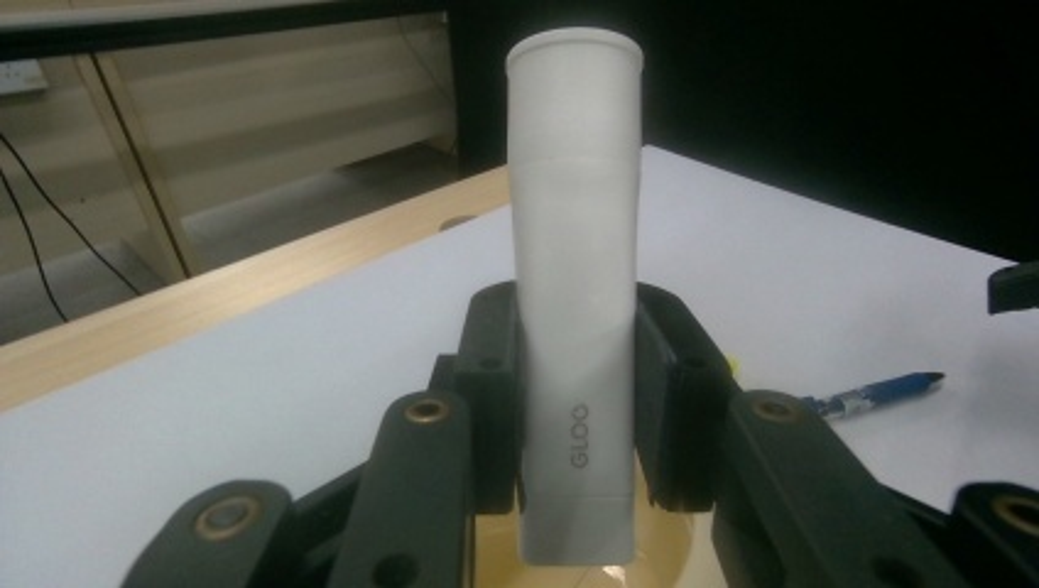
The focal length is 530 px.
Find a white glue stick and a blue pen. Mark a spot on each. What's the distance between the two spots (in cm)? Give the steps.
White glue stick: at (574, 67), depth ≈ 8.6 cm
Blue pen: at (856, 400), depth ≈ 28.0 cm
Gap across the image ≈ 19.3 cm
Depth gap = 28.0 − 8.6 = 19.4 cm
Distance = √(gap across the image² + depth gap²) = √(19.3² + 19.4²) = 27.4 cm
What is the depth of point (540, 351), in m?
0.092
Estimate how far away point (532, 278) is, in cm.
9.2
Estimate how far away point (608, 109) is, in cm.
8.7
